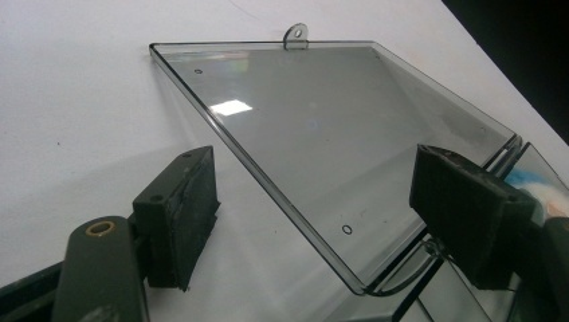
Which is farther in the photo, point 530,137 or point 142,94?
point 530,137

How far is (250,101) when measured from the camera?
0.144m

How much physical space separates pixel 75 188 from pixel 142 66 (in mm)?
60

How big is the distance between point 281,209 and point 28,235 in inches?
3.05

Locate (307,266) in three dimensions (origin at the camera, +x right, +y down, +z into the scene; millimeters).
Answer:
(9, 42, 115)

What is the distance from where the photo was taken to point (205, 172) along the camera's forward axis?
8.8 cm

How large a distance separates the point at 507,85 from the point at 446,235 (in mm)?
453

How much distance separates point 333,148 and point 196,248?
0.313 ft

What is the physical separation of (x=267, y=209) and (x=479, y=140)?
0.233 meters

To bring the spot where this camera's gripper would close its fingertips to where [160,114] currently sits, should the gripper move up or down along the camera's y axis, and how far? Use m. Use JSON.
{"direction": "up", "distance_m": 0.021}

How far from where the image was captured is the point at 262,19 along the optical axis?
18.5 centimetres

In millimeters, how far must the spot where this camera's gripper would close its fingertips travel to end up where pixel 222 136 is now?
38

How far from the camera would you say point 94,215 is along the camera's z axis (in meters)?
0.089

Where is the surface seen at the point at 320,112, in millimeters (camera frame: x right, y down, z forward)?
(20, -28, 166)

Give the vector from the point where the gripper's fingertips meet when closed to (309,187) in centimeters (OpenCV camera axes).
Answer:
(0.1, 1.0, 2.0)

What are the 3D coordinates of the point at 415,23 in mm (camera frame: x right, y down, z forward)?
(151, -160, 335)

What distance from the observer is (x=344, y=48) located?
0.726 ft

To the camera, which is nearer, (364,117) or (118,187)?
(118,187)

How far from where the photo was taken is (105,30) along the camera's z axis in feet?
0.403

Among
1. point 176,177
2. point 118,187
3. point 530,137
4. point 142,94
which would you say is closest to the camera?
point 176,177

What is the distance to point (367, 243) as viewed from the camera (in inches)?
4.95

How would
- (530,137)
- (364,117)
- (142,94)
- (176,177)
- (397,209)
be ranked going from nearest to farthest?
(176,177) → (142,94) → (397,209) → (364,117) → (530,137)

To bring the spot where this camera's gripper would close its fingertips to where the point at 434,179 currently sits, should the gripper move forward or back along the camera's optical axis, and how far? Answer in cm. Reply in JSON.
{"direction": "back", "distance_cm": 3.0}

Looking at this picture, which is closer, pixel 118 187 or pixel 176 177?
pixel 176 177

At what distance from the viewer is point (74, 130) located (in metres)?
0.098

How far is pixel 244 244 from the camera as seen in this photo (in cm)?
10.8

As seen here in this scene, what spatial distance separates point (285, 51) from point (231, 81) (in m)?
0.053
